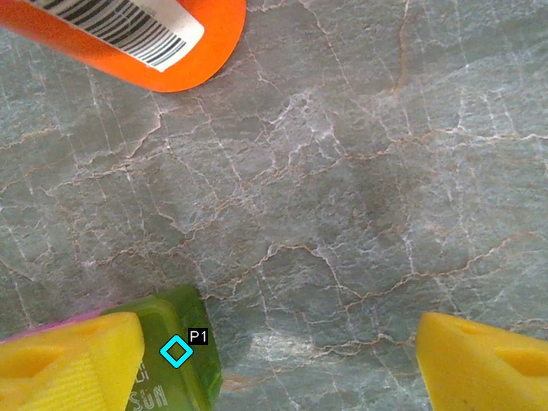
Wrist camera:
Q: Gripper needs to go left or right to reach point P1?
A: left
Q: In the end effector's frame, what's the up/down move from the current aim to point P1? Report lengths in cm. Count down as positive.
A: 0.8
